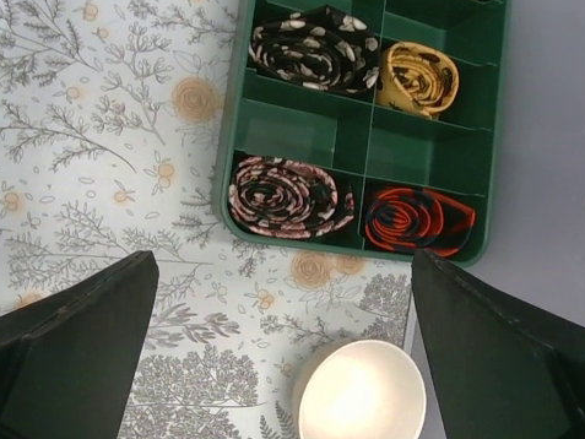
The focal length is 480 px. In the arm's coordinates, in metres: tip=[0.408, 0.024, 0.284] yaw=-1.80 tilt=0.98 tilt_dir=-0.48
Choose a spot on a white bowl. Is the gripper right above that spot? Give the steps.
White bowl: at (358, 395)
Spot straight below the gripper: (174, 240)
Error right in the image ~ 0.171 m
Error up in the image ~ -0.146 m
Image right, in the arm's axes = (cos(yaw), sin(yaw)) = (cos(-1.80), sin(-1.80)) = (-0.227, -0.974)
Image up, in the arm's axes = (-sin(yaw), cos(yaw)) = (0.974, -0.227)
Move = error right * image right + error up * image up = 0.171 * (-0.227, -0.974) + (-0.146) * (0.974, -0.227) = (-0.181, -0.133) m
Goal = tip + move = (0.408, 0.024) + (-0.181, -0.133) = (0.227, -0.109) m
Distance to move = sqrt((-0.181)**2 + (-0.133)**2) = 0.225 m
Lined up (within 0.02 m)? 0.225 >= 0.02, so no
